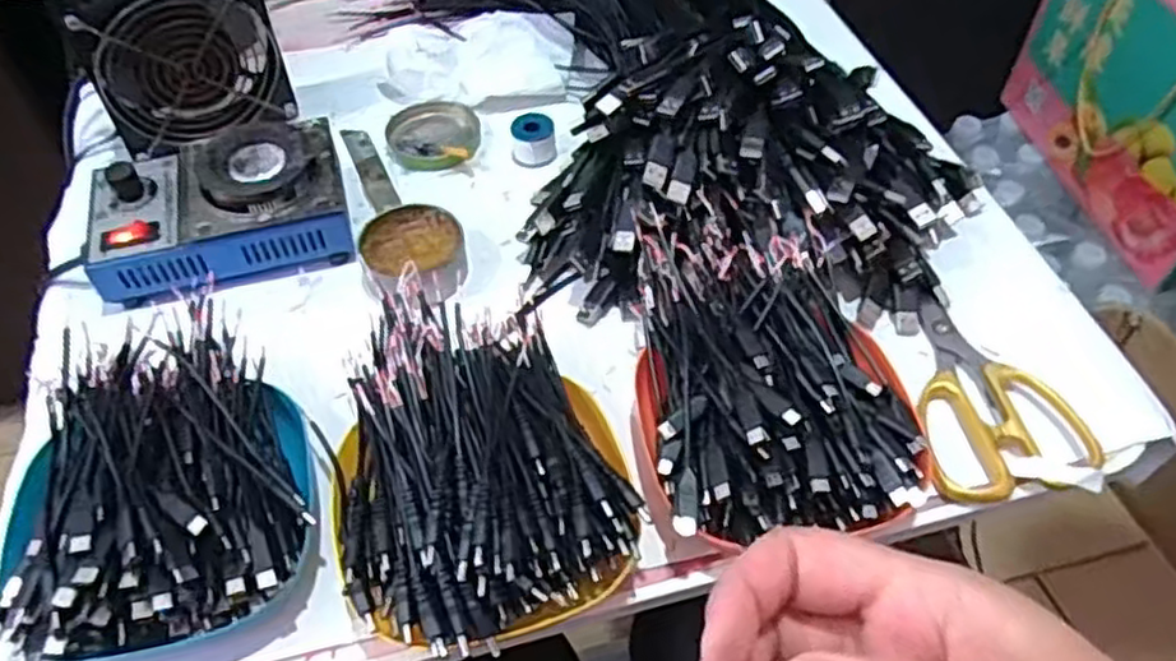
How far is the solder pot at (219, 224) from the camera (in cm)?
54.7
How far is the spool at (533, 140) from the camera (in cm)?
60.7
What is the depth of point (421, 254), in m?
0.535
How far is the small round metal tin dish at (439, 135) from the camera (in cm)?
62.8
